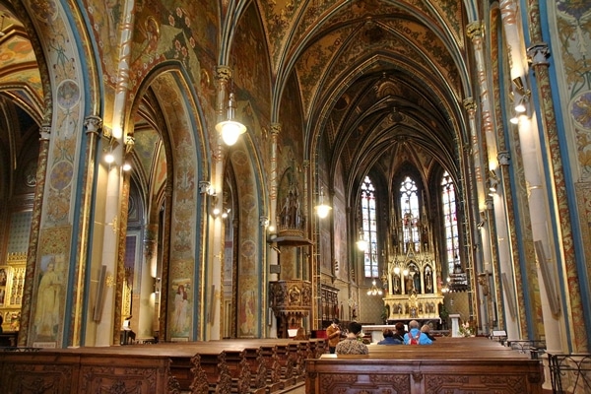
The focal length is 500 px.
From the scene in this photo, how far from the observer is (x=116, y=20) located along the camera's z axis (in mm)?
10109

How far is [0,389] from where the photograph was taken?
6332mm

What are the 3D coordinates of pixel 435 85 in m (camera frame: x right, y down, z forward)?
(6.34, -5.05, 22.62)

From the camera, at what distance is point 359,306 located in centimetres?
3222

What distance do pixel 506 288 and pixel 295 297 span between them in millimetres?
7967

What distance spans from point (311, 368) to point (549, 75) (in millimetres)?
4710

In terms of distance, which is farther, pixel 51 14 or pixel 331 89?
pixel 331 89

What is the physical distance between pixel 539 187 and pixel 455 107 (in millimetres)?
15388

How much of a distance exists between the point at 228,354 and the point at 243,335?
790 cm

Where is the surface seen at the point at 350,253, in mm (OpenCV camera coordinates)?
(3471, 3596, 31797)

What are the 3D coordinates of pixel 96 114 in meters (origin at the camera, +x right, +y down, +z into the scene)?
(-3.70, -1.52, 9.28)

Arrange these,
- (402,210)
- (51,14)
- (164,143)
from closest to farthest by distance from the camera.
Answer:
(51,14) < (164,143) < (402,210)

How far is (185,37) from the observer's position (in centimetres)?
1291

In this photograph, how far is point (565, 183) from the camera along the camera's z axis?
5.98m

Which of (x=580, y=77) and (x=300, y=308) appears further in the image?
(x=300, y=308)

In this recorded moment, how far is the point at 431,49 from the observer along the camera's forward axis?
21.2 m

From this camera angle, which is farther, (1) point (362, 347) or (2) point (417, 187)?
(2) point (417, 187)

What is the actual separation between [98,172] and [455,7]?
1378 centimetres

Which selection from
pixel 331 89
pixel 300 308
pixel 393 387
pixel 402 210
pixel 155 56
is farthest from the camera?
pixel 402 210

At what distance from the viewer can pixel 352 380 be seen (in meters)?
5.80

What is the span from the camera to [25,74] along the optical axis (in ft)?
52.8

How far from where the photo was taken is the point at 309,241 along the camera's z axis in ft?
58.1

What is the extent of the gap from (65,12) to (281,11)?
1079 cm
